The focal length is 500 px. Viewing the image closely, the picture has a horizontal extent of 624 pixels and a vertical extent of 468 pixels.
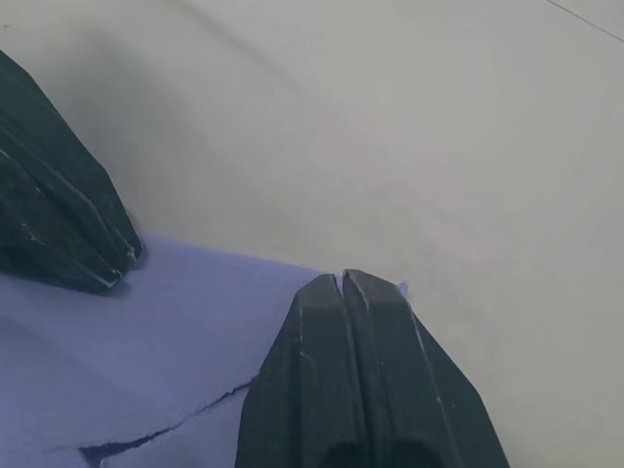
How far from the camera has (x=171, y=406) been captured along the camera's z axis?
8.4 centimetres

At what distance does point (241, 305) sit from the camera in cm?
10.1

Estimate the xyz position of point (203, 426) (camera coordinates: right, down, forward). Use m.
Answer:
(-0.018, 0.033, 0.083)

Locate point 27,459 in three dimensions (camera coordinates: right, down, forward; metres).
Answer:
(-0.046, 0.036, 0.078)

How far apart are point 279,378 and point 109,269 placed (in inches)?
1.79

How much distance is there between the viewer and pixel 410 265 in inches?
4.96

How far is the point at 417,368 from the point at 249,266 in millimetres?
52

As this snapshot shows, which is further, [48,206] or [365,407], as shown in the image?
[48,206]

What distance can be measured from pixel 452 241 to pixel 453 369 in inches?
2.80

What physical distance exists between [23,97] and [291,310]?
6.3cm

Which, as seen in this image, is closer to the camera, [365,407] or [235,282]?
[365,407]

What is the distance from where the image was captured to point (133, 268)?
0.102 metres

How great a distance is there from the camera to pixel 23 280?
0.097 meters

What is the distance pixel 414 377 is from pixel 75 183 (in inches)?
2.78

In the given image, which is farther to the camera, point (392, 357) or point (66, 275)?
point (66, 275)

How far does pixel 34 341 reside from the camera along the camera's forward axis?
90mm

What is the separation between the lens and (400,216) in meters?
0.137

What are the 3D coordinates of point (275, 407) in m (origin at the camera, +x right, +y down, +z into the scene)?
(-0.005, 0.022, 0.064)

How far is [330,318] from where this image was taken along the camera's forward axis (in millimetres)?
74

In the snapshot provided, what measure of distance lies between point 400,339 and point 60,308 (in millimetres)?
65

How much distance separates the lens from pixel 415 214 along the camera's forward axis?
0.139 m
